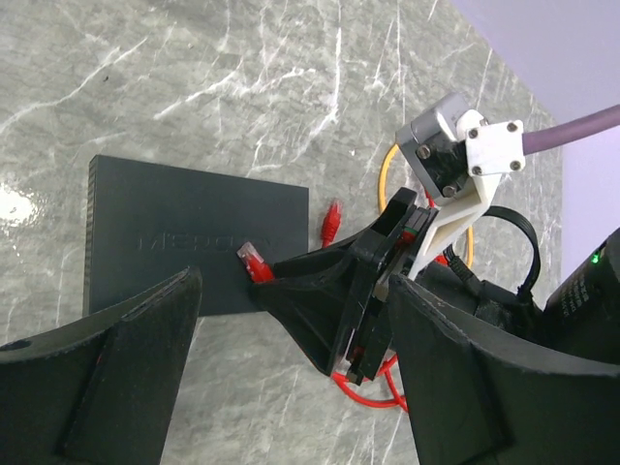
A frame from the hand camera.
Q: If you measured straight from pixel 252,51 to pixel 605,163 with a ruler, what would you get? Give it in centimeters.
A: 78 cm
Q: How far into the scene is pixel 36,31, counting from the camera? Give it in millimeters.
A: 225 mm
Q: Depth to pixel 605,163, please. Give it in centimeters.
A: 76 cm
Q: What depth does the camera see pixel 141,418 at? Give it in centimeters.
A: 10 cm
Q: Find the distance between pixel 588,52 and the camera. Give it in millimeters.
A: 600 mm
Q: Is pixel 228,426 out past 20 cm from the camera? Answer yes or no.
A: yes
